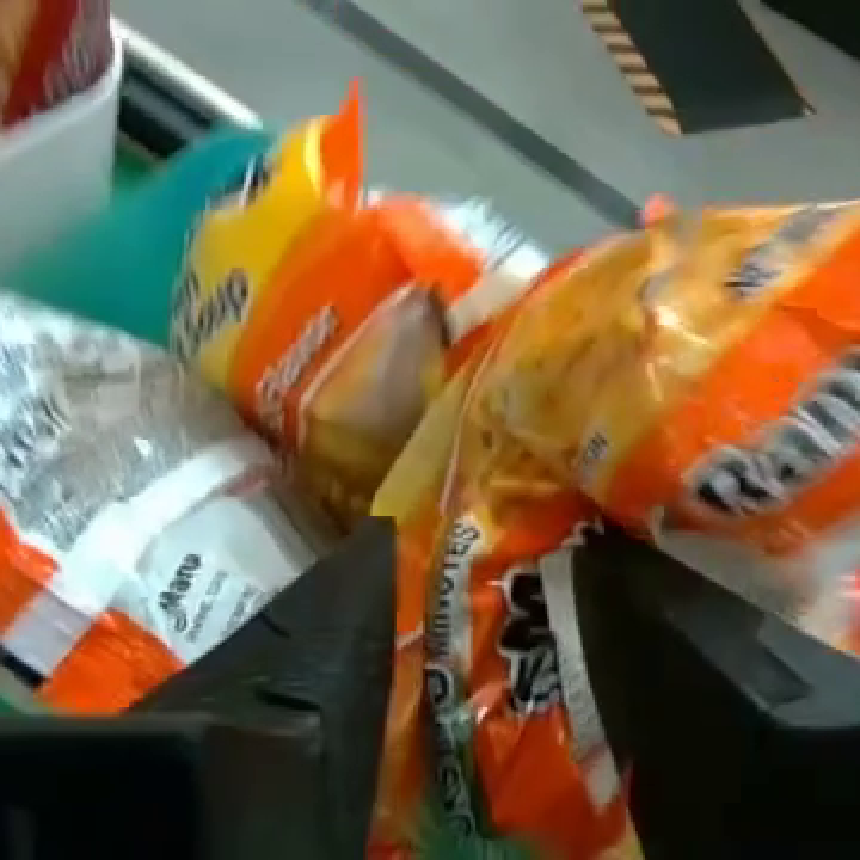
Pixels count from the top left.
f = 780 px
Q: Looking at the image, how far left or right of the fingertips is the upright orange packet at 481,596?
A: Left 4mm.
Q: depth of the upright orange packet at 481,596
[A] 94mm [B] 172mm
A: A
